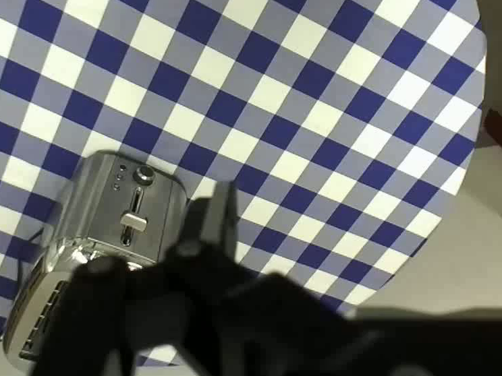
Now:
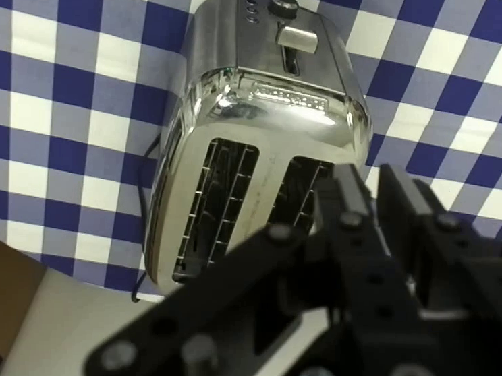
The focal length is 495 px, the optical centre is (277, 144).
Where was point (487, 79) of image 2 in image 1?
[290, 233]
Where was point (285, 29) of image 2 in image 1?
[127, 213]
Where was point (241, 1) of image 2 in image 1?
[115, 167]
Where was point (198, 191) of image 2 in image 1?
[48, 304]
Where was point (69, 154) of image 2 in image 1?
out of view
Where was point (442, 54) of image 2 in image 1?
[260, 213]
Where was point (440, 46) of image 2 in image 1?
[258, 208]
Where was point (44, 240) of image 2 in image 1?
out of view
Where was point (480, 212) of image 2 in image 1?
hidden
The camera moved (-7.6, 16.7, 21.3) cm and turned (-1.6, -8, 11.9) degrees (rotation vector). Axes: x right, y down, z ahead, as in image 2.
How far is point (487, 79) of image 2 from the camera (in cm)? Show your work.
In image 1: (290, 233)
Lens distortion: small
Without the rotation = (290, 233) rotated by (1.6, 8, -11.9) degrees = (376, 208)
Shift in y = 208 - 79 = 129 px
Pixels from centre = 208 - 144 = 64 px
Depth = (focal length * move down - pixels from centre * move ahead) / shift = (495 * 16.7 - 64 * 21.3) / 129 = (8266.5 - 1363.2) / 129 = 6903.3 / 129 = 53.5 cm
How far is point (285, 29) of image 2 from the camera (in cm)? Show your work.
In image 1: (127, 213)
Lens distortion: small
Without the rotation = (127, 213) rotated by (1.6, 8, -11.9) degrees = (215, 219)
Shift in y = 219 - 29 = 190 px
Pixels from centre = 219 - 144 = 75 px
Depth = (focal length * move down - pixels from centre * move ahead) / shift = (495 * 16.7 - 75 * 21.3) / 190 = (8266.5 - 1597.5) / 190 = 6669 / 190 = 35.1 cm
